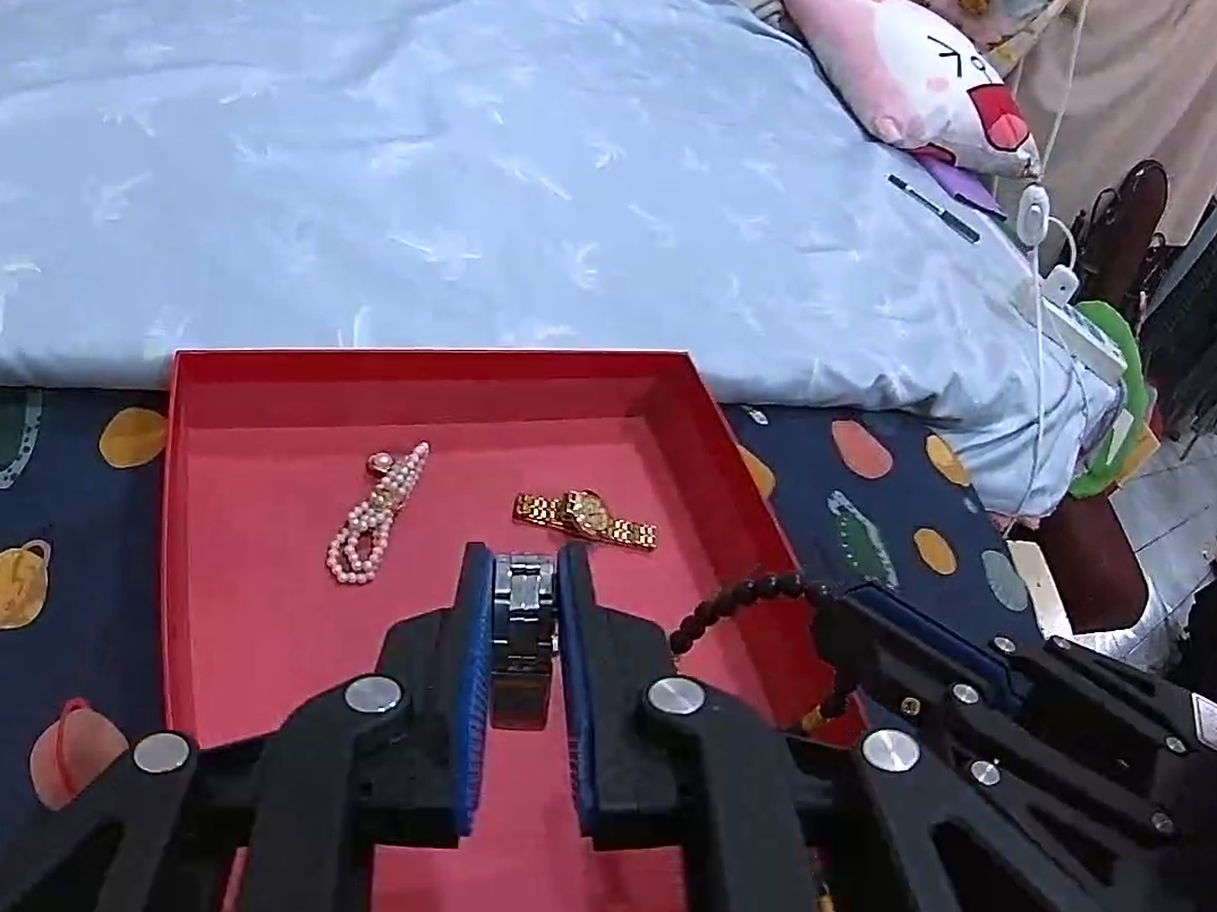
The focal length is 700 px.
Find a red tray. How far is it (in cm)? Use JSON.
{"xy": [409, 368], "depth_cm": 29.3}
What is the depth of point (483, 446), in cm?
32.4
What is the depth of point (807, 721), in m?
0.242
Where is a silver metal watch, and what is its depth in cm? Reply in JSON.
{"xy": [526, 629], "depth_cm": 11.0}
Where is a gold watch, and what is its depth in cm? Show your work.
Pixel: (587, 519)
Opposite edges: (517, 495), (656, 535)
Apparent size = sqrt((656 - 517)**2 + (535 - 495)**2) = 145 px
Physical size ~ 6.7 cm
Depth = focal length * physical size / apparent size = 700 * 6.7 / 145 = 32.3 cm
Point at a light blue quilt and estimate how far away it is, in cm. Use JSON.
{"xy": [355, 129], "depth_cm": 41.3}
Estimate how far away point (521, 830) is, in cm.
21.2
